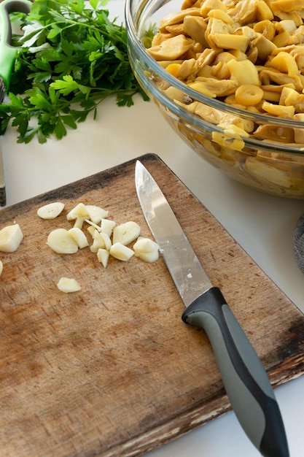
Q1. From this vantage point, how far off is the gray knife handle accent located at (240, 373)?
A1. Looking through the camera, the gray knife handle accent located at (240, 373) is about 53.3 cm away.

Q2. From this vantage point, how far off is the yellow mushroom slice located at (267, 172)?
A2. Looking through the camera, the yellow mushroom slice located at (267, 172) is about 63.3 cm away.

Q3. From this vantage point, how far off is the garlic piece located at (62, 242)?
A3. Looking through the camera, the garlic piece located at (62, 242) is about 64.6 cm away.

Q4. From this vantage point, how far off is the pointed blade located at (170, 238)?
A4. Looking through the camera, the pointed blade located at (170, 238) is about 64.2 cm away.

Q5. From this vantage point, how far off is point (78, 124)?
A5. Looking through the camera, point (78, 124) is about 79.3 cm away.

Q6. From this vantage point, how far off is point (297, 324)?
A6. Looking through the camera, point (297, 324) is about 58.9 cm away.

